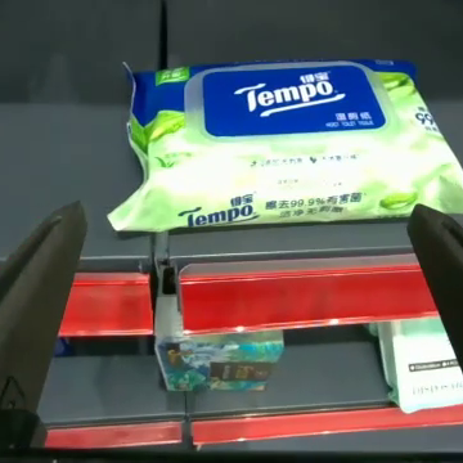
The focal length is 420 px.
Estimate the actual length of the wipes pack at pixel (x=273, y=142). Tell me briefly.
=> Looks like 6.5 in.
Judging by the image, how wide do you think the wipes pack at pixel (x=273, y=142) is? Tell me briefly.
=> roughly 3.8 in
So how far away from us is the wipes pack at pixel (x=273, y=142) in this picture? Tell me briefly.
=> Its depth is about 8.6 in.
